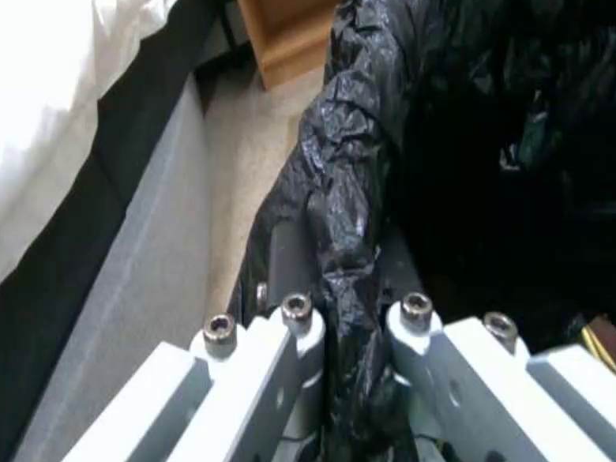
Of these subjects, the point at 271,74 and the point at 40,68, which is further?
the point at 271,74

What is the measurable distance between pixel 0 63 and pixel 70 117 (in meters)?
0.066

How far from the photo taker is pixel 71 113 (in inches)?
13.41

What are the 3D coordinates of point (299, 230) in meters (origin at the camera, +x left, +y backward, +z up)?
(0.002, -0.110, 0.000)

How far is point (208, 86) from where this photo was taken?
1.341 meters

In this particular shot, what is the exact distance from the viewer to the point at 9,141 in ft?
0.906

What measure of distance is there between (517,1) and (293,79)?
102.4cm

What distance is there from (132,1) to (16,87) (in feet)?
0.858

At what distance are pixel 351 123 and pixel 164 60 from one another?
699mm

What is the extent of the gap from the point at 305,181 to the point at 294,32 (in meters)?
1.136

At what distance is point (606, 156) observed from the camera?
0.561 feet

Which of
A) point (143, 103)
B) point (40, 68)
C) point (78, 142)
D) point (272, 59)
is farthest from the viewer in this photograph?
point (272, 59)

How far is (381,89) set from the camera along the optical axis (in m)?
0.112

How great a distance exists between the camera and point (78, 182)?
1.378 ft

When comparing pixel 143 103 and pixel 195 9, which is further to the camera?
pixel 195 9

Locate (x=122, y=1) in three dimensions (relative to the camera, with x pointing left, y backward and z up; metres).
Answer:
(0.232, -0.464, 0.215)

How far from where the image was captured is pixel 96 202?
1.478ft

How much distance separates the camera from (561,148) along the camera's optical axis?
170 mm

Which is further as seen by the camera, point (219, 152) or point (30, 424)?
point (219, 152)

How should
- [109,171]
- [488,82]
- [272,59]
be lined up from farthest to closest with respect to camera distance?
[272,59]
[109,171]
[488,82]

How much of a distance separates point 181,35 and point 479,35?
2.621 ft

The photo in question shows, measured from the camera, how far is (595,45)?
15.1 centimetres

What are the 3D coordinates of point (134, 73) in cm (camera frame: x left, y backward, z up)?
(27.0, -58.5, 18.4)
